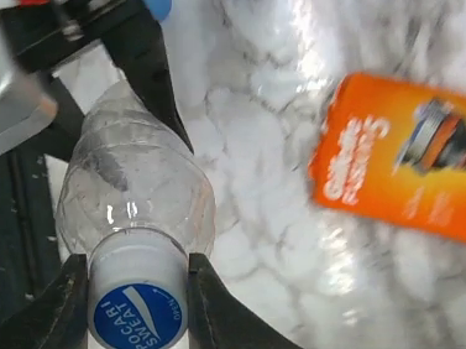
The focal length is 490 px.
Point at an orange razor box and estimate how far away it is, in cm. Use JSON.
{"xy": [454, 166], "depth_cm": 34.0}
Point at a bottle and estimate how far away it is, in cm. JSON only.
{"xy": [136, 207], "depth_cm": 15.9}
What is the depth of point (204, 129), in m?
0.396
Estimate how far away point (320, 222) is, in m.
0.385
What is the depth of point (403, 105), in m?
0.344
